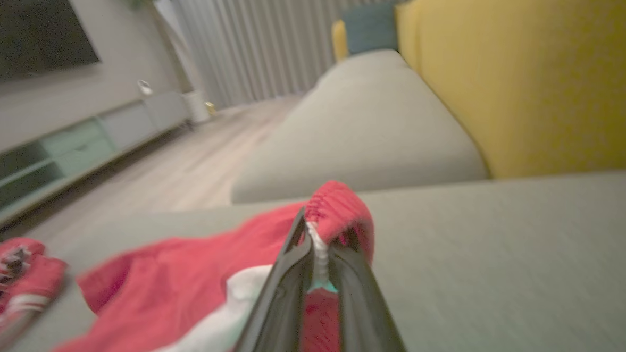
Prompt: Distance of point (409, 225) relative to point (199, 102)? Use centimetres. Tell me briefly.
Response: The straight-line distance between point (199, 102) and point (409, 225) is 350.9 cm.

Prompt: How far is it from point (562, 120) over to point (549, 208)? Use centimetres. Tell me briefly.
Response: Between point (562, 120) and point (549, 208), the distance is 19.2 cm.

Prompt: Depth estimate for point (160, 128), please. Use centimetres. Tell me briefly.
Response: Looking through the camera, point (160, 128) is about 265.8 cm away.

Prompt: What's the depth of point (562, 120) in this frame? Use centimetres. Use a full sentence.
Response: In this image, the depth of point (562, 120) is roughly 35.8 cm.

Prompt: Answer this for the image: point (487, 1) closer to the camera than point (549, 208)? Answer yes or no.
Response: No

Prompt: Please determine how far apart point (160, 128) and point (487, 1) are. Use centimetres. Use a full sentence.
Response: Taking depth into account, point (160, 128) and point (487, 1) are 285.6 cm apart.

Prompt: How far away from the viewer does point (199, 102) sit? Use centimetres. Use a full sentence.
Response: The distance from the camera to point (199, 102) comes out to 330.3 cm.

